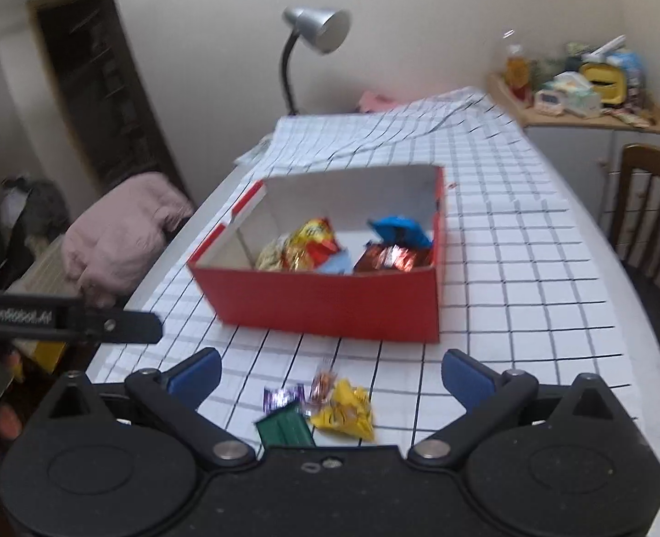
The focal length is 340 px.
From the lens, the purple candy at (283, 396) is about 33.0 centimetres away.
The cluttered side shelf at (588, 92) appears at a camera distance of 62.4 centimetres.
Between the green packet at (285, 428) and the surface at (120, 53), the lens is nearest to the green packet at (285, 428).
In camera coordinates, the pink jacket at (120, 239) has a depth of 98.4 centimetres.
